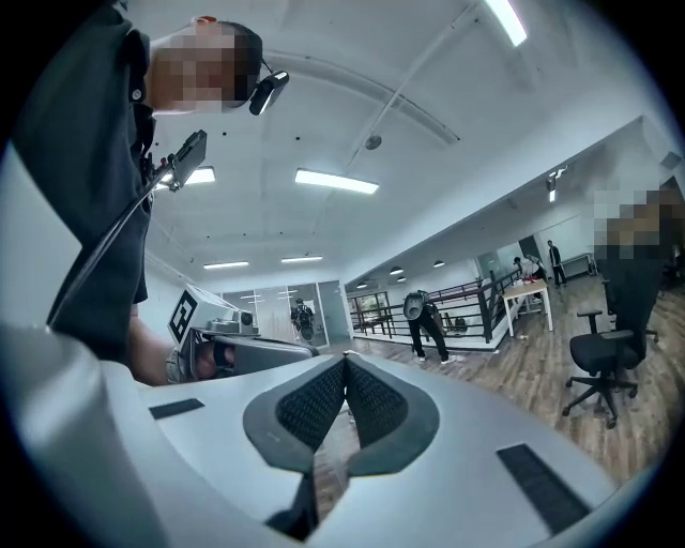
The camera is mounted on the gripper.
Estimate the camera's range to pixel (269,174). About 249.0 centimetres
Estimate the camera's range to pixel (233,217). About 331.2 centimetres
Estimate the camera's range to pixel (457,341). About 259.8 centimetres
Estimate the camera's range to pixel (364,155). About 246.1 centimetres
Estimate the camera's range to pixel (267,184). About 269.2 centimetres
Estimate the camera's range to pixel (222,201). About 272.3 centimetres
